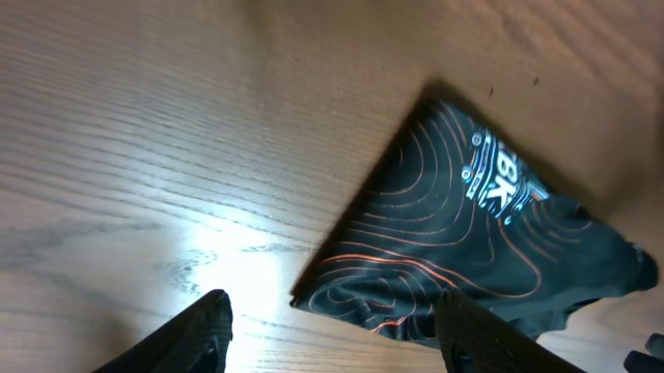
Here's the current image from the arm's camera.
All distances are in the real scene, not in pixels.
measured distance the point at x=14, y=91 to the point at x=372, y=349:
30.7cm.
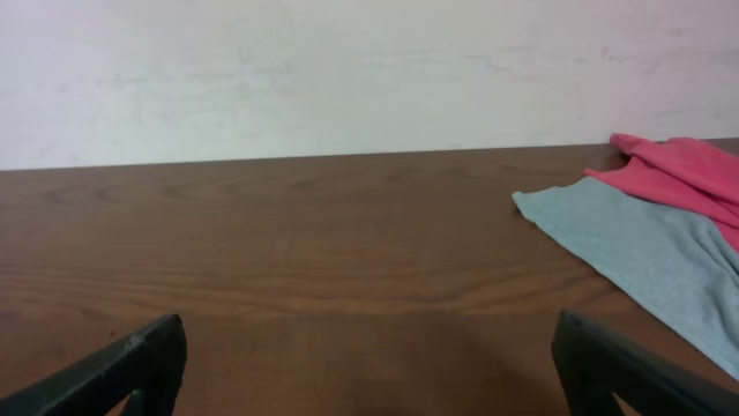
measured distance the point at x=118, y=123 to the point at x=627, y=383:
73.6cm.
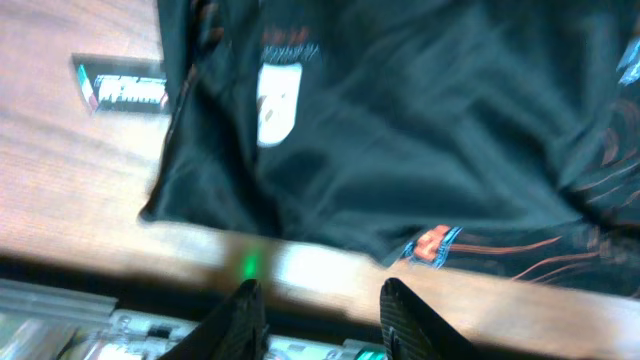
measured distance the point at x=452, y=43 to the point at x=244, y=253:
19.7cm.
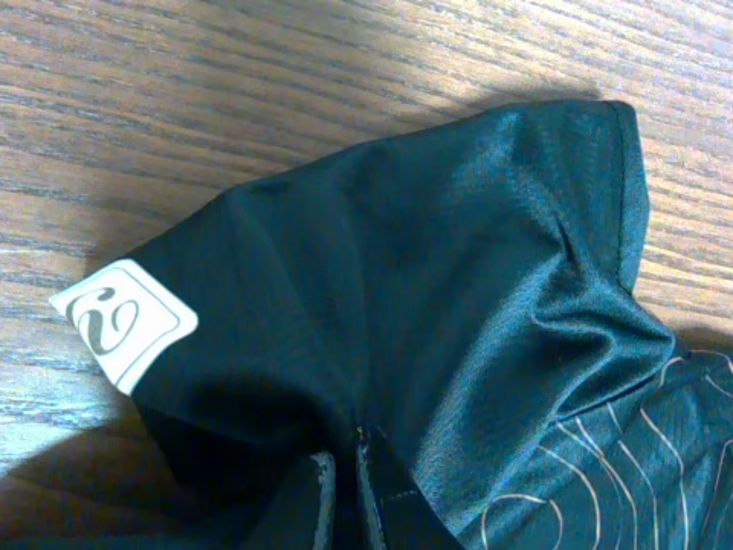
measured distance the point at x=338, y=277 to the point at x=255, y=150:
4.2cm.
